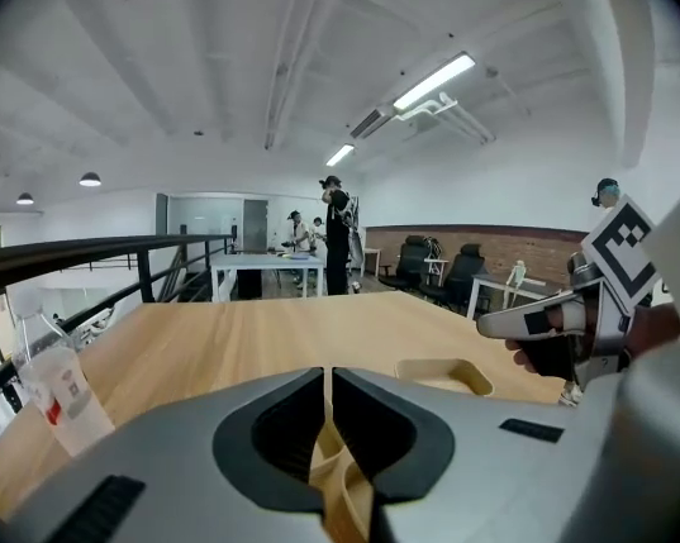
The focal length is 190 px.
the spot at [184, 209] depth (metres): 4.37
the spot at [196, 327] depth (metres): 0.44
the spot at [409, 370] depth (metres): 0.33
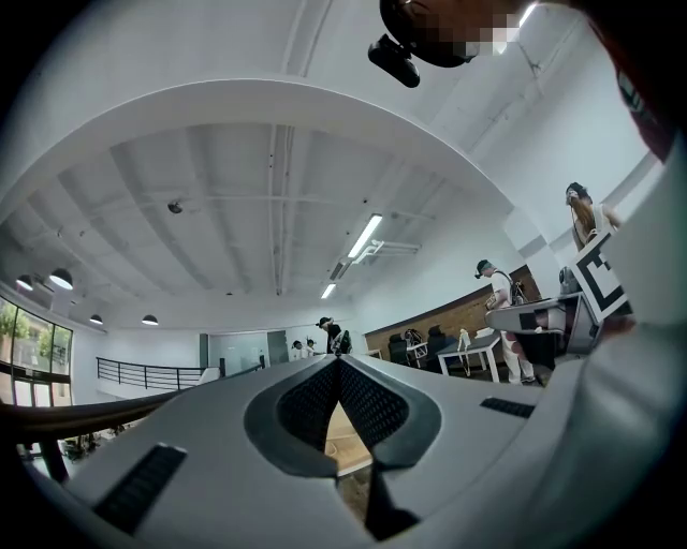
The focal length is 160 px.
the spot at [257, 228] depth (metres): 2.76
the spot at [379, 269] depth (metres): 4.63
the spot at [283, 157] depth (metres): 1.69
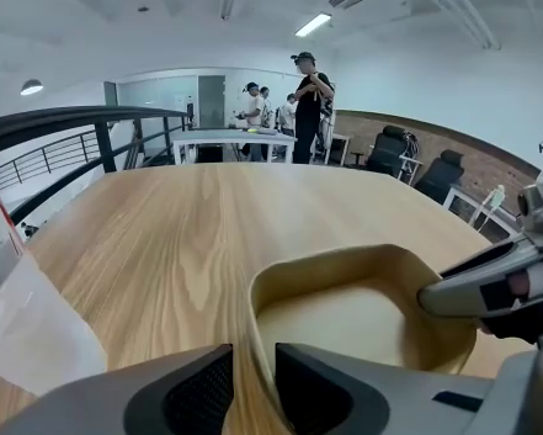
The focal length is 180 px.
the spot at [233, 216] depth (metres): 0.30
the spot at [292, 242] depth (metres): 0.26
the spot at [269, 159] depth (metres): 2.50
